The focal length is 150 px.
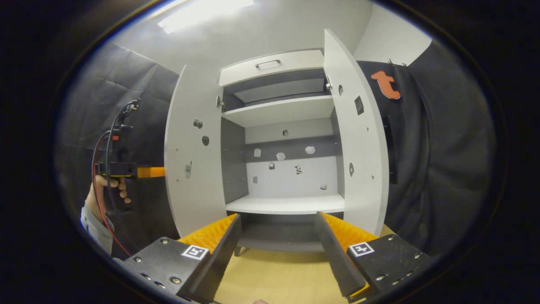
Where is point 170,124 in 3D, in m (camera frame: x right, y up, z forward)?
(-0.303, 0.095, 0.350)

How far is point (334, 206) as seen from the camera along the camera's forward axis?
474 mm

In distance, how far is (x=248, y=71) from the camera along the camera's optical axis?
1.926 ft

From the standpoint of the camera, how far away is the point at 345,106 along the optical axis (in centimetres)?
34.9

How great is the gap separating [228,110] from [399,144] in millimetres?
1051

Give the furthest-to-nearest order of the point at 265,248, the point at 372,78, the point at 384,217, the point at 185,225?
the point at 372,78
the point at 265,248
the point at 185,225
the point at 384,217

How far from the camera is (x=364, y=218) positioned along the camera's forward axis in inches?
9.08

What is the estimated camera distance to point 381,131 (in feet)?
0.602

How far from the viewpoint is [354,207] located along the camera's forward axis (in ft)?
1.047

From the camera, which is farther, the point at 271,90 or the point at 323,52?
the point at 271,90

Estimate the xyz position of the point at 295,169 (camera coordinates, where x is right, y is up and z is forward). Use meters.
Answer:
(0.149, -0.114, 0.810)

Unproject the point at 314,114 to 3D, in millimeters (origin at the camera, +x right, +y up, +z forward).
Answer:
(232, 224, 710)

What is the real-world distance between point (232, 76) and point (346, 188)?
74.8 centimetres

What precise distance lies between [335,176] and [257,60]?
820mm

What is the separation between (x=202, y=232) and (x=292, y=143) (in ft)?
2.506

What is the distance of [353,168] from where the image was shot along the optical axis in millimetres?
339

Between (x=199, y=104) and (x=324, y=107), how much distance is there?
1.773ft

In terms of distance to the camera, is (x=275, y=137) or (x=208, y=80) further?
(x=275, y=137)

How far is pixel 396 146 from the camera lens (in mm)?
638

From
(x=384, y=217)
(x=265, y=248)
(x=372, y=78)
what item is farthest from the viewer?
(x=372, y=78)

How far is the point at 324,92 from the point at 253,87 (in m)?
0.408

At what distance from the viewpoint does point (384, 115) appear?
2.233 feet

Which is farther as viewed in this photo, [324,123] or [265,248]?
[324,123]
